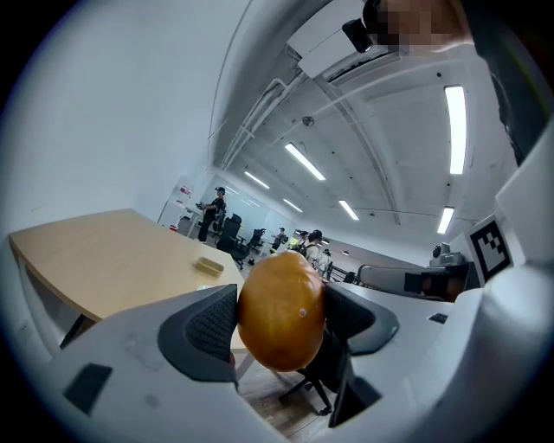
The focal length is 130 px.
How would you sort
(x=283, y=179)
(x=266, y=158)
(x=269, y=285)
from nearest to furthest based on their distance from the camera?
(x=269, y=285) → (x=266, y=158) → (x=283, y=179)

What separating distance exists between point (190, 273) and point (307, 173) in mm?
4509

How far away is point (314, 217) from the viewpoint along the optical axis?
544.3 cm

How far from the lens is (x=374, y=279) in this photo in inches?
5.08

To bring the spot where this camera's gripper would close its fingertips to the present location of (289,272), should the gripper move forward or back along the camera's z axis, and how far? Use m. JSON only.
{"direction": "back", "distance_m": 0.031}

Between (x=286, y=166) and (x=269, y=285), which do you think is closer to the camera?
(x=269, y=285)

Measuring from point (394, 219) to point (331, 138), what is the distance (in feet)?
11.338

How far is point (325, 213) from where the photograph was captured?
555.1 centimetres

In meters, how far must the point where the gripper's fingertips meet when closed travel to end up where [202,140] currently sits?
2.328

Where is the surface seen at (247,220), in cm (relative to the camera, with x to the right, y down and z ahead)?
(-130.6, -2.8, 542.4)

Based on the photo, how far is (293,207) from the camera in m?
5.645

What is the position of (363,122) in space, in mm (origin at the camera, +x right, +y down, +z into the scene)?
(1374, -1580, 1570)

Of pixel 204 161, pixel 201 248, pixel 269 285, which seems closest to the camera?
pixel 269 285

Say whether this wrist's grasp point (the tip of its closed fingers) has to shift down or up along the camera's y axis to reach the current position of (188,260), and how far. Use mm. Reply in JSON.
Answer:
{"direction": "down", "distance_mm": 177}

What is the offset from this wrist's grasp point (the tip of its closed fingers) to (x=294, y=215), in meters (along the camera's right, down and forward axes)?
(0.706, -0.305, 5.441)

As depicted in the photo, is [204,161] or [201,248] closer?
[201,248]

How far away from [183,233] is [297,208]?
422.6 cm

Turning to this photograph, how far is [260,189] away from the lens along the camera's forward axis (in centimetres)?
557.8

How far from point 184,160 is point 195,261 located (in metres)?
1.567

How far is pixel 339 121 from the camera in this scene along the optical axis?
6.481 feet

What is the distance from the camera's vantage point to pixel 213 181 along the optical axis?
4.771 m

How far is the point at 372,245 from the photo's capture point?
4052 millimetres

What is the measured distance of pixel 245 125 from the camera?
2.065 m

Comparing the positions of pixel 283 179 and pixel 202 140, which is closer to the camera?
pixel 202 140

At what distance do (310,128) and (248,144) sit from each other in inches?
105.36

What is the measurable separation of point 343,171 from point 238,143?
9.582 feet

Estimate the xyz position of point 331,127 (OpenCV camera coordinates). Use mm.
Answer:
(1076, -1899, 2217)
